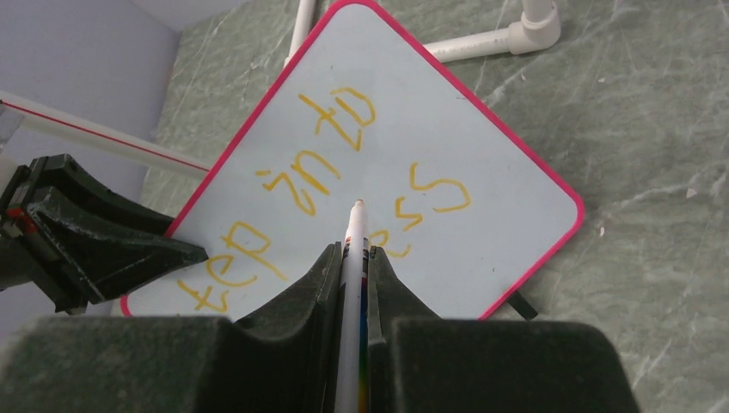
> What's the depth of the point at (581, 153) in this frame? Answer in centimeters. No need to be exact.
37 cm
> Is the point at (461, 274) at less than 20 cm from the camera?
no
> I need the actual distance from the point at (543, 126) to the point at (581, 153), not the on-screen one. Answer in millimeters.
48 mm
